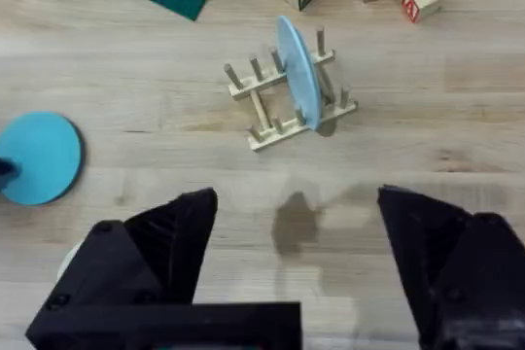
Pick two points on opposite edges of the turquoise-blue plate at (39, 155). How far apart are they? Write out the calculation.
True size ≈ 11.7 cm
Opposite edges: (22, 205), (50, 112)
Size in the image = sqrt((50 - 22)^2 + (205 - 112)^2) = 97 px
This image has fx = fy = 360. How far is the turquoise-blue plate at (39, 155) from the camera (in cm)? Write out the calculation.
Depth = focal length * true size / size in the image = 360 * 11.7 / 97 = 43.4 cm
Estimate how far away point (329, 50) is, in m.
0.42
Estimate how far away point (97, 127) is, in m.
0.44
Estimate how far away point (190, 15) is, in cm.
44.5
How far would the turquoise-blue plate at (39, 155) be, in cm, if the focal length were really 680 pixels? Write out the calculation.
Depth = focal length * true size / size in the image = 680 * 11.7 / 97 = 82.0 cm
